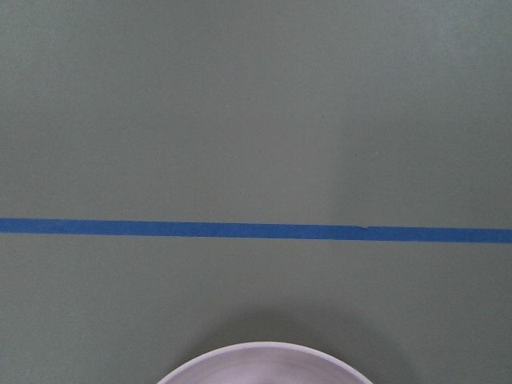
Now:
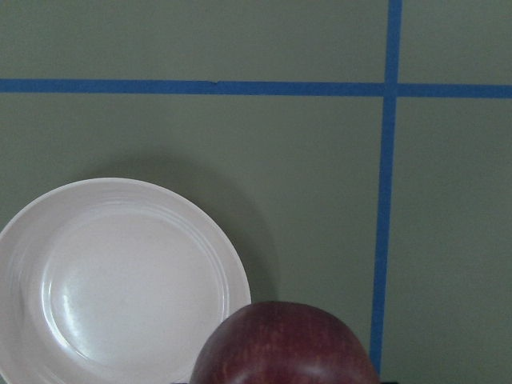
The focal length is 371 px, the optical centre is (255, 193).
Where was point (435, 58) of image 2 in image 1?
out of view
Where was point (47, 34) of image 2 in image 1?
[190, 174]
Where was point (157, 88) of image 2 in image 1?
[304, 233]
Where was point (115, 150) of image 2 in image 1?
[255, 299]
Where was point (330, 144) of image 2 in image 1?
[490, 295]
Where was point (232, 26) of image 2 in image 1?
[386, 171]
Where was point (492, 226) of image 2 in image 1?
out of view
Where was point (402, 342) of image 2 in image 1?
out of view
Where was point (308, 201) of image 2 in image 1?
[467, 358]
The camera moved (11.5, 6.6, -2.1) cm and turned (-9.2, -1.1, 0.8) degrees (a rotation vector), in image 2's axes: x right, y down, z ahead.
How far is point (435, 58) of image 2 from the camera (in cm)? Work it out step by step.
Match in image 1: out of view, so can't triangulate
Estimated depth ≈ 28.3 cm
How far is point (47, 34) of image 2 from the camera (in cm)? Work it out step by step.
Match in image 1: (190, 174)
Lens distortion: small
Without the rotation = (190, 174) rotated by (9.2, 1.1, -0.8) degrees = (195, 114)
Disparity in x = 195 - 47 = 148 px
Pixels from centre = 195 - 255 = -60 px
Depth = (focal length × move right - pixels from centre × move ahead) / disparity = (371 × 11.5 - (-60) × (-2.1)) / 148 = (4266.5 - 126) / 148 = 4140.5 / 148 = 28.0 cm
